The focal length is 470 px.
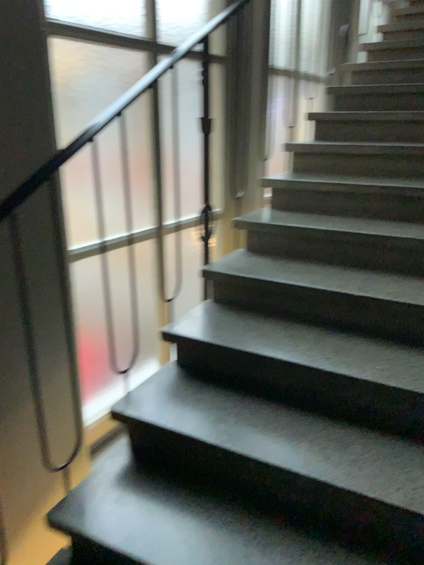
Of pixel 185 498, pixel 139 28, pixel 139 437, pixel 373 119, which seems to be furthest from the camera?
pixel 373 119

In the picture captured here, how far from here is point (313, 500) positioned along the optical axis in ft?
4.24

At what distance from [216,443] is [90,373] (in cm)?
119

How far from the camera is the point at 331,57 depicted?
3.29 meters

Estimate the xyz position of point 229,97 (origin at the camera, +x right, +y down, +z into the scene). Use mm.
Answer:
(94, -910, 2396)

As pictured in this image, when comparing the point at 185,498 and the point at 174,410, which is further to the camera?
the point at 174,410

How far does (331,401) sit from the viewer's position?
1.52 m

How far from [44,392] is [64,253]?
1.69ft

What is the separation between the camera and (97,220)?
6.97 ft

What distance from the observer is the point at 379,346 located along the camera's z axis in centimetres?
167

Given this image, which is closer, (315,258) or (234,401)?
(234,401)

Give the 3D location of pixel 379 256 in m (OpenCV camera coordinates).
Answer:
(0.69, -0.08, 1.93)

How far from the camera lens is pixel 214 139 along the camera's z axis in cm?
277

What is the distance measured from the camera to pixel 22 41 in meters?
1.42

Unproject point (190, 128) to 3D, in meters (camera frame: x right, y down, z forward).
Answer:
(-0.12, -0.85, 2.70)

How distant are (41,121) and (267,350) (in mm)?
1058

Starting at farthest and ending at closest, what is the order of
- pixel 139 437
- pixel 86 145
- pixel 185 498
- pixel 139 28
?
pixel 139 28, pixel 86 145, pixel 139 437, pixel 185 498

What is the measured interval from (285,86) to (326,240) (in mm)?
1156

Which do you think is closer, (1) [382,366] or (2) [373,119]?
(1) [382,366]

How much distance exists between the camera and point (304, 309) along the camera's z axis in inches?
71.4

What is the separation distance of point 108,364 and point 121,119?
1.24m

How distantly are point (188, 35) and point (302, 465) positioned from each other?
81.0 inches

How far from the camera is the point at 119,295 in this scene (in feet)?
8.10
